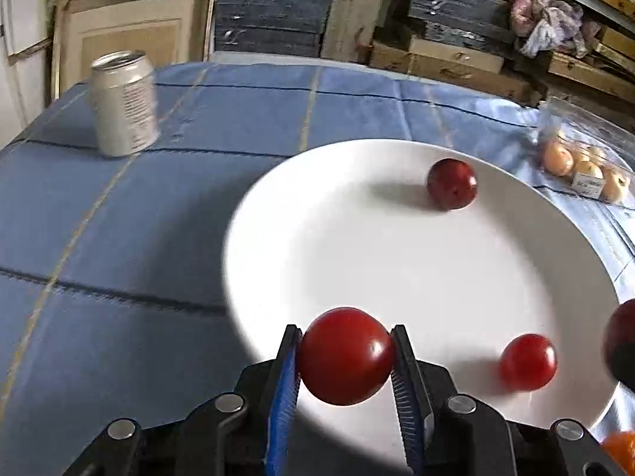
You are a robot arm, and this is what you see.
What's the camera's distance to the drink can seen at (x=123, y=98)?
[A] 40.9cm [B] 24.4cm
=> B
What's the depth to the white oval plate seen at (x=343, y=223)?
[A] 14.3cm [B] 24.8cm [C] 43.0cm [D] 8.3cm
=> B
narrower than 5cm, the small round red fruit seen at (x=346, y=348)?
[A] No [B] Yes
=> B
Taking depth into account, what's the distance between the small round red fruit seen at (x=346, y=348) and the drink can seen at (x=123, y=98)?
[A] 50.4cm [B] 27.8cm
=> B
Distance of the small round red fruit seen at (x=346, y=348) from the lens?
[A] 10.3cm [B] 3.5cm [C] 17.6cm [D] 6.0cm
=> A
